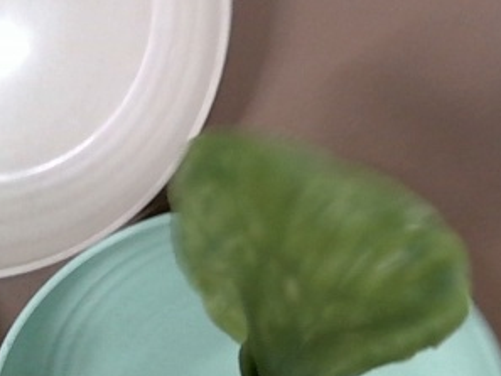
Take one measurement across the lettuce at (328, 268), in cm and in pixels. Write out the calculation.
Physical size: about 5.7 cm
Edge pixels: (252, 132), (383, 365)
Size in the image = sqrt((383 - 252)^2 + (365 - 132)^2) = 267 px
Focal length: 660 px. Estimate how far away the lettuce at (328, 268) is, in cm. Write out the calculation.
Distance from the camera = focal length * physical size / size in the image = 660 * 5.7 / 267 = 14.1 cm
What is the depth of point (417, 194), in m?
0.230
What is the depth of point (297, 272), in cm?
13.2
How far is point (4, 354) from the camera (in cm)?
20.9
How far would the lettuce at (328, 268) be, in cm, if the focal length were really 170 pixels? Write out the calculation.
Distance from the camera = focal length * physical size / size in the image = 170 * 5.7 / 267 = 3.6 cm
